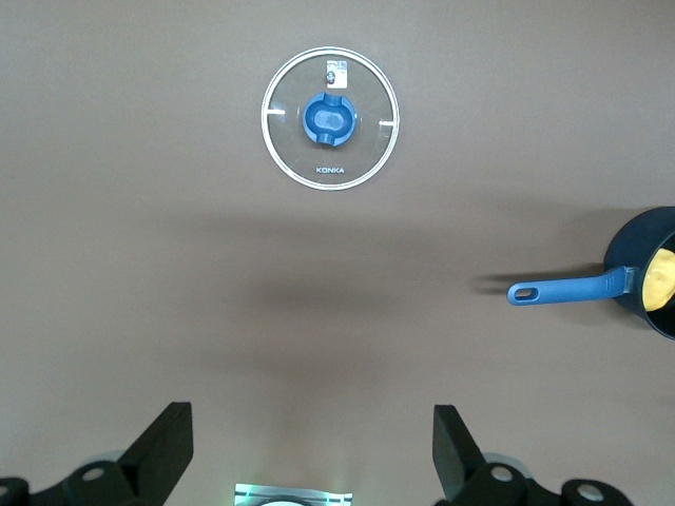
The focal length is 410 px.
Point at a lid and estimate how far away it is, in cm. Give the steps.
Position in the image: (329, 104)
Endpoints: (330, 47), (330, 189)
Size in the image = 189 − 47 = 142 px
Real size ≈ 17.0 cm
Depth = focal length × real size ÷ size in the image = 410 × 17.0 ÷ 142 = 49.1 cm
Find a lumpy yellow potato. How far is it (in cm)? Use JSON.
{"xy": [659, 278], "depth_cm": 53.8}
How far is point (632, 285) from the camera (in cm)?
50.8
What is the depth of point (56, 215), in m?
0.538
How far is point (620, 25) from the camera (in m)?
0.488
